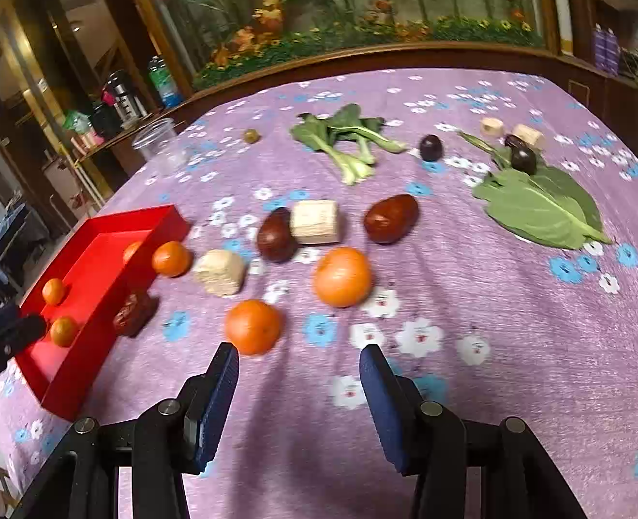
the purple cloth at x=519, y=325 distance to camera = 139 millimetres
distance from camera to point x=306, y=356 = 163 millimetres
point x=109, y=191 depth beyond the small orange at x=253, y=327 = 1619 millimetres
the larger orange at x=342, y=276 vs point x=251, y=40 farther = point x=251, y=40
shallower of point x=160, y=419 and point x=179, y=120 = point x=160, y=419
